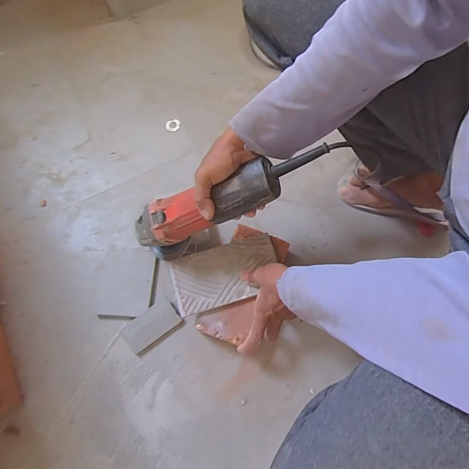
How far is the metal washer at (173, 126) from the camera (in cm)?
70.7
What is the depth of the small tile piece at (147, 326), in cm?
55.9
